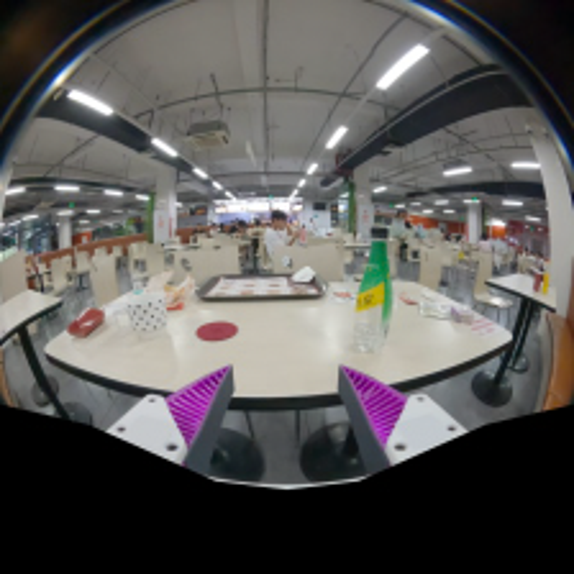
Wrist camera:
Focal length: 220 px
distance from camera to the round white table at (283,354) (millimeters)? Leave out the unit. 363
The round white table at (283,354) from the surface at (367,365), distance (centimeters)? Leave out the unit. 14.0
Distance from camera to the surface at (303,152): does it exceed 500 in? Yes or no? No
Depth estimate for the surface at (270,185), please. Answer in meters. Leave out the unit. 7.300
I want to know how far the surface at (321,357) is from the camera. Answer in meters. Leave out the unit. 0.352
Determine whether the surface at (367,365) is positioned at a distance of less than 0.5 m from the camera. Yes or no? Yes
